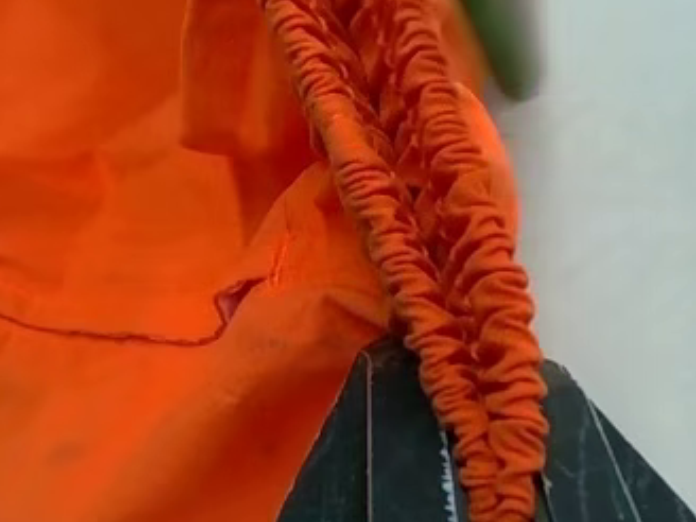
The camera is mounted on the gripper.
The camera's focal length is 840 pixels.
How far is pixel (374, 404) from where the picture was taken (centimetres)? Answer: 6.9 cm, roughly.
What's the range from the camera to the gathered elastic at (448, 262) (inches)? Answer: 2.9 in, roughly.
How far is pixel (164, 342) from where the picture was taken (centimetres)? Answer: It's roughly 14.9 cm from the lens.
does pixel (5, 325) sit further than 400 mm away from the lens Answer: no
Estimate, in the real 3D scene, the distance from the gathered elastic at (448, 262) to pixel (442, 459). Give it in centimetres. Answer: Roughly 1.8 cm.
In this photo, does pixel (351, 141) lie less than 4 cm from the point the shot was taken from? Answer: no
